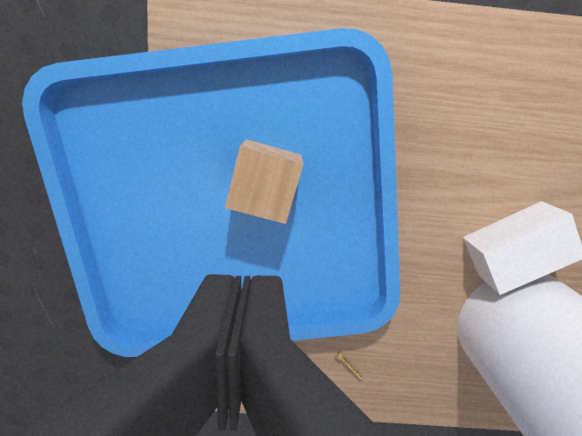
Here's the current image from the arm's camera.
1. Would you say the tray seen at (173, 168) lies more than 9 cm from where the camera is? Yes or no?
yes
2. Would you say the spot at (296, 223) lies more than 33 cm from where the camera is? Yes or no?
no
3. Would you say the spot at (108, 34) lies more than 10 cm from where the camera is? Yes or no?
yes
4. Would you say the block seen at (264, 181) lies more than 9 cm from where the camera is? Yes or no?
yes
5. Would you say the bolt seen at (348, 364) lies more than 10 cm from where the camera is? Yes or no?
yes
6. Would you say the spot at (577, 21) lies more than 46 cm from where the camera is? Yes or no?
no
